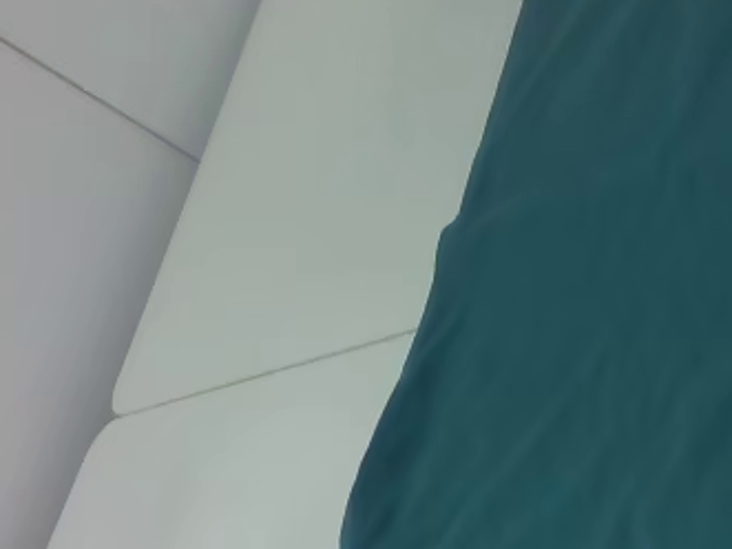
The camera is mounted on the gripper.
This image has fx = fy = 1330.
**From where the camera stands, is the spot at pixel (x=301, y=443) or the spot at pixel (x=69, y=202) closer?**
the spot at pixel (x=301, y=443)

**From where the camera stands, is the spot at pixel (x=447, y=49) or the spot at pixel (x=118, y=187) closer?**
the spot at pixel (x=447, y=49)

**From where the camera stands, is the spot at pixel (x=323, y=222) or the spot at pixel (x=346, y=1) closer?**
the spot at pixel (x=323, y=222)

